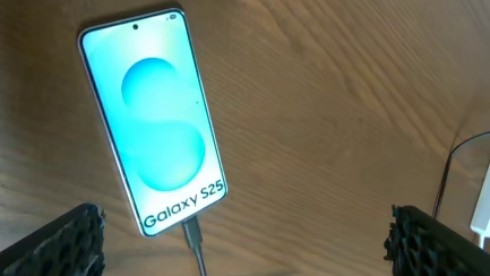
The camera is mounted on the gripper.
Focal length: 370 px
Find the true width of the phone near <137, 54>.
About 67 millimetres.
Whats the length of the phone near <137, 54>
About 144 millimetres.
